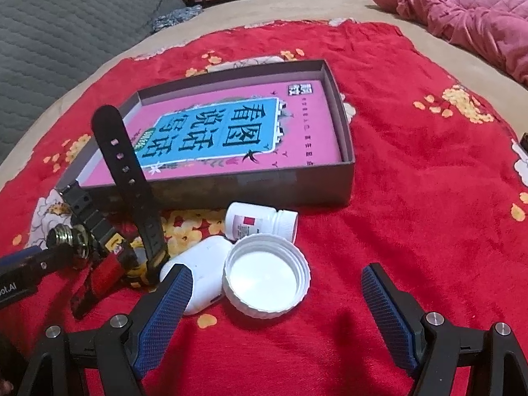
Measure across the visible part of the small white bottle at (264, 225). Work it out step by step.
Actual span ~ 4.7 cm
Edges: (225, 220), (295, 230)
Span in the image = sqrt((295 - 225)**2 + (230 - 220)**2) = 71 px
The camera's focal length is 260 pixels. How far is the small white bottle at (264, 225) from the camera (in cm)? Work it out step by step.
Distance from the camera = focal length * actual span / span in the image = 260 * 4.7 / 71 = 17.2 cm
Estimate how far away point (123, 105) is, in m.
0.322
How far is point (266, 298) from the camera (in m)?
0.136
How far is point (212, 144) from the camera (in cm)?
25.2
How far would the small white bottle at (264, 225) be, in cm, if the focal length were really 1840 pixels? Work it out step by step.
Distance from the camera = focal length * actual span / span in the image = 1840 * 4.7 / 71 = 121.8 cm
